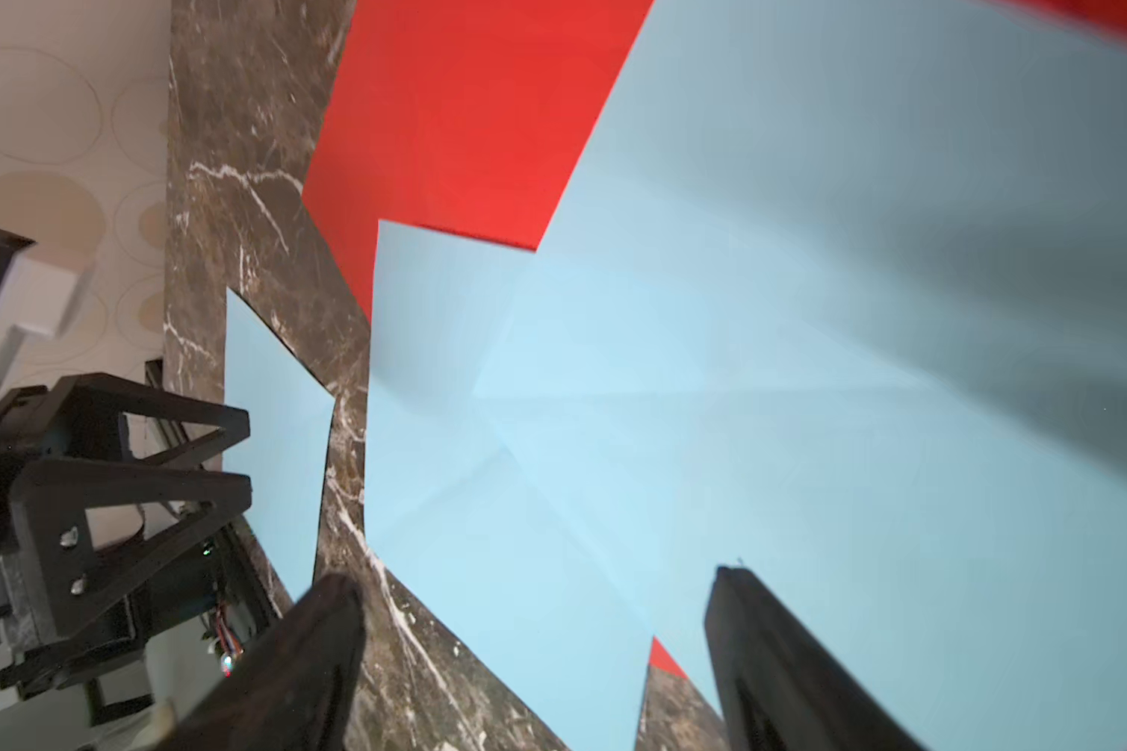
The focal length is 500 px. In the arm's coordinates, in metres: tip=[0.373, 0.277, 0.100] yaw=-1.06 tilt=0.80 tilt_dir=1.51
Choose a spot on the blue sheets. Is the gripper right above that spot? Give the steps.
Blue sheets: at (907, 254)
Going straight down, the gripper lands at: (714, 467)
Error right in the image ≈ 0.048 m
Error up in the image ≈ 0.061 m
Image right, in the arm's axes = (cos(yaw), sin(yaw)) = (cos(-1.06), sin(-1.06)) = (0.489, -0.872)
Image up, in the arm's axes = (-sin(yaw), cos(yaw)) = (0.872, 0.489)
Move = error right * image right + error up * image up = 0.048 * (0.489, -0.872) + 0.061 * (0.872, 0.489) = (0.077, -0.012) m
Target = tip + move = (0.373, 0.277) + (0.077, -0.012) = (0.450, 0.265) m
Distance to move = sqrt(0.077^2 + (-0.012)^2) = 0.078 m
Lined up (within 0.02 m)? 0.078 >= 0.02, so no
